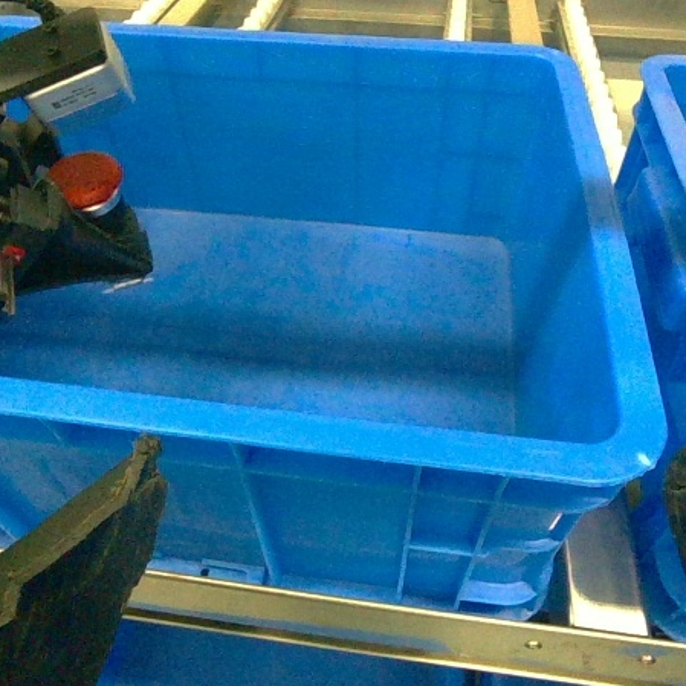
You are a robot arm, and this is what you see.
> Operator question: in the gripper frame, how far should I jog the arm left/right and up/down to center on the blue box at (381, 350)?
0.2 centimetres to the right, 16.0 centimetres down
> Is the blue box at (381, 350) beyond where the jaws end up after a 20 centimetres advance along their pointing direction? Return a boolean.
true
